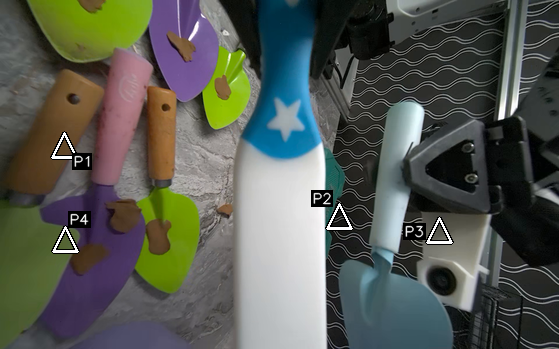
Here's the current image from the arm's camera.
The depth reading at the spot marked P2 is 62.1 centimetres.
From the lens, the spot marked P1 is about 13.2 centimetres away.
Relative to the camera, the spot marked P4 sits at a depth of 14.5 centimetres.
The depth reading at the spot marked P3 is 17.6 centimetres.
